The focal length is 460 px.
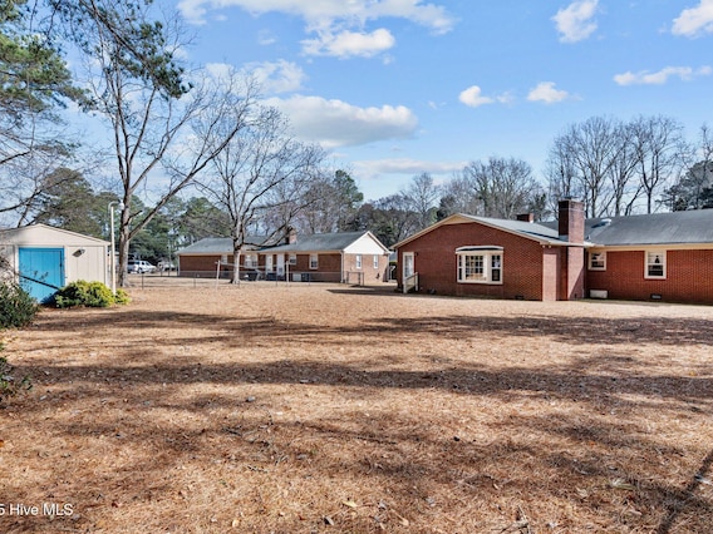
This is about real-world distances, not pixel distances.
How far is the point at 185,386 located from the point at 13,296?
9.03 m

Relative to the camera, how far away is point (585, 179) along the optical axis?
45.0m

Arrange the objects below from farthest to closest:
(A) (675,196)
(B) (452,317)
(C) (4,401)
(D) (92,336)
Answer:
(A) (675,196) > (B) (452,317) > (D) (92,336) > (C) (4,401)

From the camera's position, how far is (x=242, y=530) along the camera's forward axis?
9.43ft

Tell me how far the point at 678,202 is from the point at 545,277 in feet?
87.1

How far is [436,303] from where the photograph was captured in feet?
58.5

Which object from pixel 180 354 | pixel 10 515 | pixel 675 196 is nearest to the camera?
pixel 10 515

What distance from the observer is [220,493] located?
331 centimetres

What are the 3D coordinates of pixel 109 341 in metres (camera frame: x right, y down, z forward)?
(-4.83, 1.47, 9.15)

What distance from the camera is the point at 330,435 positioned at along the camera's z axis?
4373 millimetres

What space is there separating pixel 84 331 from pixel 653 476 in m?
10.8

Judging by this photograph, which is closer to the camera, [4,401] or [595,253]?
[4,401]

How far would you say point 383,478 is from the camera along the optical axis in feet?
11.6

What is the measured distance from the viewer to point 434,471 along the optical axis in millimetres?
3641

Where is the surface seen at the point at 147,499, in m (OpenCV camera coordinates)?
(-1.44, 1.61, 3.22)

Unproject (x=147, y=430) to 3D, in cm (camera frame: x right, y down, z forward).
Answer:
(-199, 156, 445)

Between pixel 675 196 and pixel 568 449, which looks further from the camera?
pixel 675 196

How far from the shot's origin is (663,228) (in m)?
21.2

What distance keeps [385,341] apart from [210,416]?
197 inches

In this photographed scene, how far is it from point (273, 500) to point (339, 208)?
181 ft

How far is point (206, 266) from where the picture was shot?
4857cm

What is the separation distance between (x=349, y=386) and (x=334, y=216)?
174 feet

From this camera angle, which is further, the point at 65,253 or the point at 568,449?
the point at 65,253
